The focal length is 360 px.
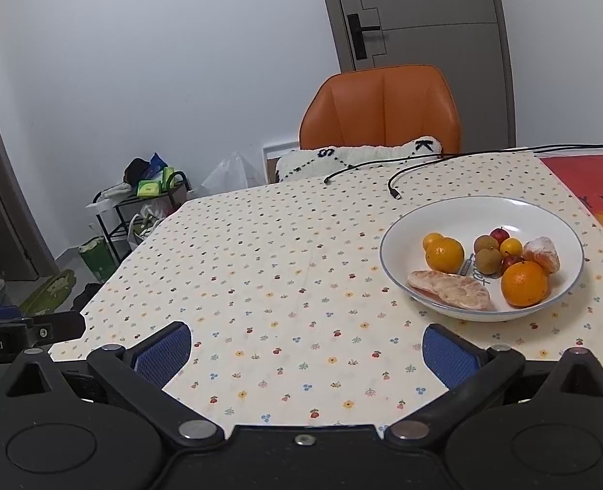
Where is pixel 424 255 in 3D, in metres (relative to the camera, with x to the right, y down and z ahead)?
(0.133, 0.012, 0.378)

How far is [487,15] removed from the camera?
136.1 cm

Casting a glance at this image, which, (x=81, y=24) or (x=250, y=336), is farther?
(x=81, y=24)

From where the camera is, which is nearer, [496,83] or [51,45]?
[496,83]

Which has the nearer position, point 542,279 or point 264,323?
point 542,279

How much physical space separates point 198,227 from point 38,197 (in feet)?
8.318

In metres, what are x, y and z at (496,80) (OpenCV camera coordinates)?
(0.998, -0.840, 1.526)

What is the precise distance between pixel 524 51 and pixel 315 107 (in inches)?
43.66

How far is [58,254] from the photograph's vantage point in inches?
96.92

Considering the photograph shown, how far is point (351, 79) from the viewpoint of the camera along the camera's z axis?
100.8 centimetres

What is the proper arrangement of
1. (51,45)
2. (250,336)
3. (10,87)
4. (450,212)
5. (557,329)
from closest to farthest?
1. (557,329)
2. (250,336)
3. (450,212)
4. (51,45)
5. (10,87)

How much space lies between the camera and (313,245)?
0.469 meters

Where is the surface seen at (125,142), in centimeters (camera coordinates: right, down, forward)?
(-110.7, -63.7, 202.0)

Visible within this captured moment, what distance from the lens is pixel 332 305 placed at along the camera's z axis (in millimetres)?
359

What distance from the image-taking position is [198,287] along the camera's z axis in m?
0.444

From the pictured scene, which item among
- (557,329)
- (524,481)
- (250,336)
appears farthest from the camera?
(250,336)

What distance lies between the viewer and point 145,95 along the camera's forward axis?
1.849 m

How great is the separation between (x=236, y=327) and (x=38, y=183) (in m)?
2.819

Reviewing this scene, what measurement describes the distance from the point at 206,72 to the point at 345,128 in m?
1.125

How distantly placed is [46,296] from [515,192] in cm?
278.1

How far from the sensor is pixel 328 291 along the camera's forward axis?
0.379m

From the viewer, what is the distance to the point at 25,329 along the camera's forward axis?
0.514 feet

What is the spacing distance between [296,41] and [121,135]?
1216 millimetres
